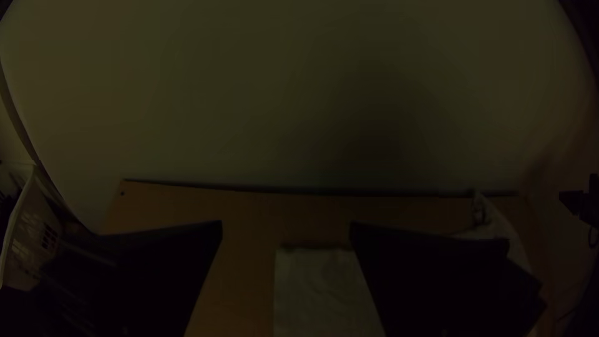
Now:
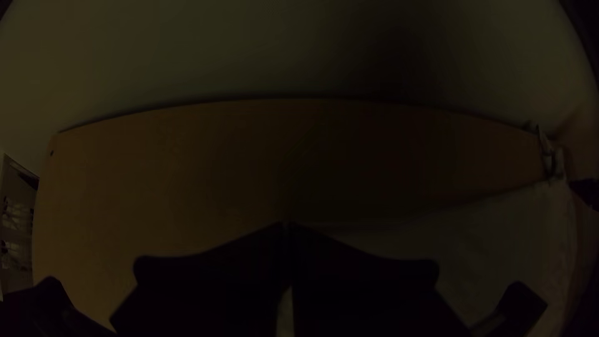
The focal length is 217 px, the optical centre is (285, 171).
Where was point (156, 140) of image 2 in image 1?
[226, 209]
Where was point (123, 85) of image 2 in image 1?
[198, 172]
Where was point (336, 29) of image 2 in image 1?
[317, 163]
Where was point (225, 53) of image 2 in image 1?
[263, 171]
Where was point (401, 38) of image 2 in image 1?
[351, 165]
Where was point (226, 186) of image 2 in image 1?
[266, 234]
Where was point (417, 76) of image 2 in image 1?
[362, 181]
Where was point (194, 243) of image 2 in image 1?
[250, 257]
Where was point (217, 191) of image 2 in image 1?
[261, 236]
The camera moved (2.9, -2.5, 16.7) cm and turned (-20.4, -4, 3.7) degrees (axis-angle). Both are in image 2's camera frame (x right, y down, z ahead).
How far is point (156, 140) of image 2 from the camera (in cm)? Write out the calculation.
Match in image 1: (226, 209)
Lens distortion: too large to triangulate
Estimated depth ≈ 13.2 cm
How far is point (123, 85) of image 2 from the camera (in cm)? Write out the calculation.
Match in image 1: (198, 172)
Lens distortion: too large to triangulate
Estimated depth ≈ 14.1 cm
